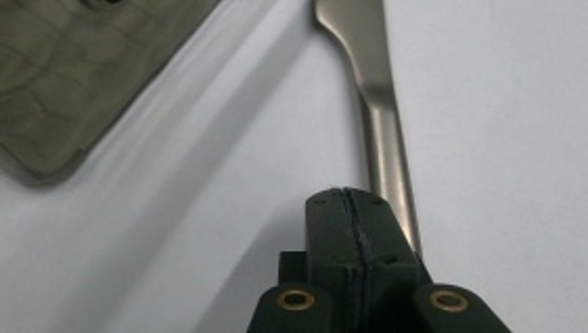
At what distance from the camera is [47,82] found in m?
0.097

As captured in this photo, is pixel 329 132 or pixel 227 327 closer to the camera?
pixel 227 327

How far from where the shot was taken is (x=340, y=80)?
135mm

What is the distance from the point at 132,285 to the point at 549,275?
10.3 cm

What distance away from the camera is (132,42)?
0.116 m

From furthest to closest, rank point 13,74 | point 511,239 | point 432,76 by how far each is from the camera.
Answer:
point 432,76
point 511,239
point 13,74

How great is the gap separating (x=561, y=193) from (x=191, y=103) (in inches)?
4.15

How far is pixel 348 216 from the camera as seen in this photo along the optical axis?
87 millimetres

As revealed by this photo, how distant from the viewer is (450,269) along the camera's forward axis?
0.111 metres

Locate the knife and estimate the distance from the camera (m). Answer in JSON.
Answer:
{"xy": [379, 105], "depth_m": 0.130}

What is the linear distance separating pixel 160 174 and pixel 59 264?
32mm

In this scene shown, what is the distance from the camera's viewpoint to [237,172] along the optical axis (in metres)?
0.121

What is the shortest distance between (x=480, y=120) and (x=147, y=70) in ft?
0.310

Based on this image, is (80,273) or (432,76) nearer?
(80,273)

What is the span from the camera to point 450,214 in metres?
0.118

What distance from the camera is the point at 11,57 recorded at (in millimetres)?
87

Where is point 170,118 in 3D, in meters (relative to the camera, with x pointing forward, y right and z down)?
(0.127, -0.034, -0.013)

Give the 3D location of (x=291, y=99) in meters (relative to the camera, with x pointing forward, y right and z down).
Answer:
(0.132, -0.001, -0.019)
